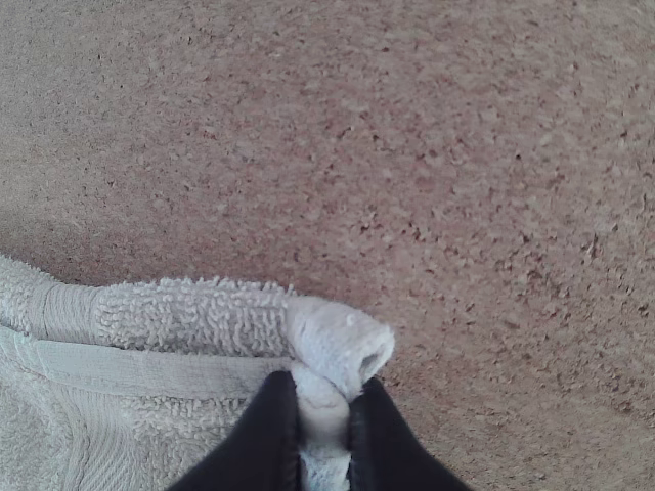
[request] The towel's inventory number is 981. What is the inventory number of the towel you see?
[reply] It is 981.
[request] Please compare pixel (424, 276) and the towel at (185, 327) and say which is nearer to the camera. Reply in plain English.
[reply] The nearer one is pixel (424, 276).
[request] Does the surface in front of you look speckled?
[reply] Yes, it looks speckled.
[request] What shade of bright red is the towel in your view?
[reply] The towel isn't bright red; it is a pale, whitish-grey colour.
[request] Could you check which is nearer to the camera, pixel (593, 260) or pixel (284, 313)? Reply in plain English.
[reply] Pixel (593, 260), by the look of it.
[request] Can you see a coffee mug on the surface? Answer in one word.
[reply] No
